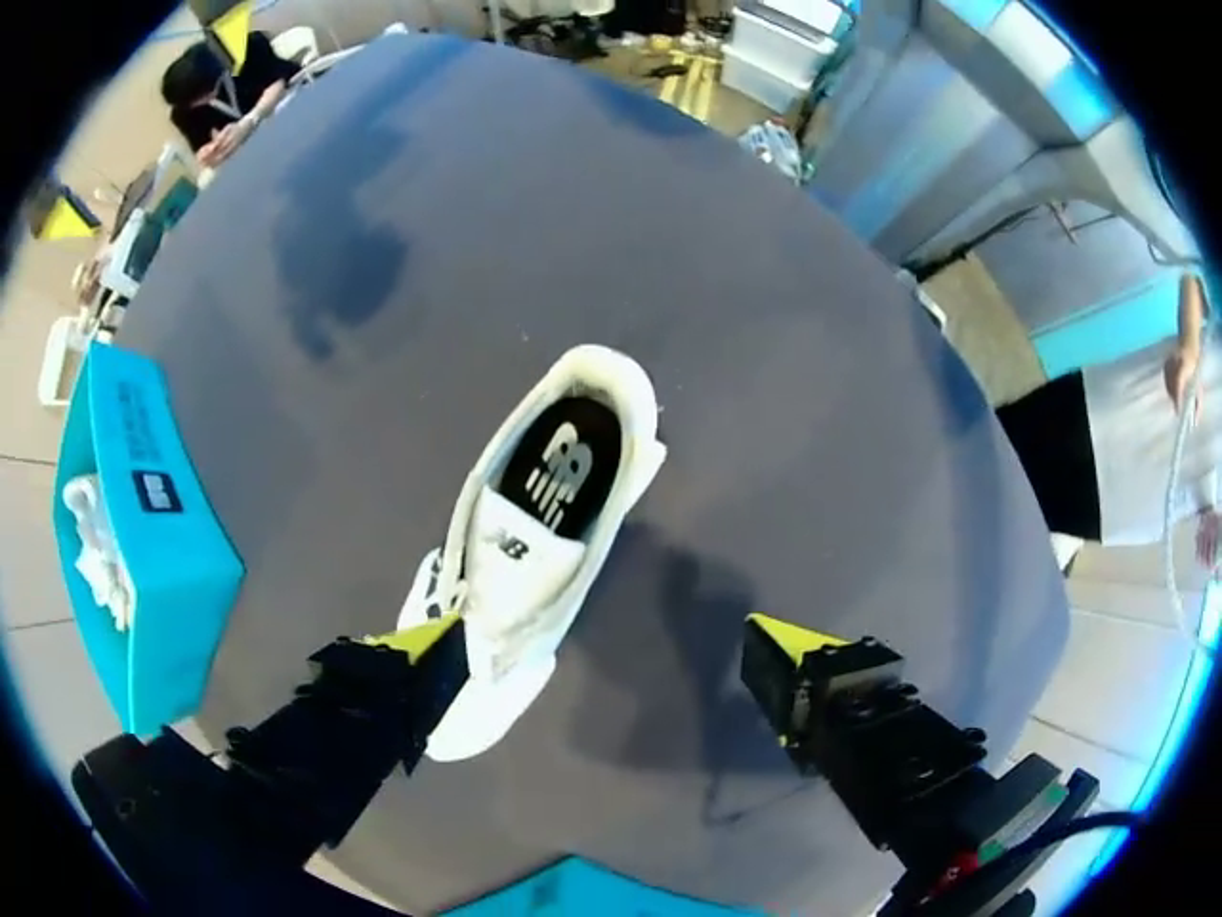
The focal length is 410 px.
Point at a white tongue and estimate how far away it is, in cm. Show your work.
Position in the image: (520, 562)
Opposite edges: (467, 545), (553, 595)
Apparent span = sqrt((553 - 467)^2 + (595 - 545)^2) = 99 px
Real span: about 4.6 cm
Depth = focal length * real span / apparent span = 410 * 4.6 / 99 = 19.1 cm
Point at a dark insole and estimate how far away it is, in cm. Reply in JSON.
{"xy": [562, 469], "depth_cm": 23.5}
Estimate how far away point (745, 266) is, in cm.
29.6
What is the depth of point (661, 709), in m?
0.267
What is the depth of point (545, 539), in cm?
17.5
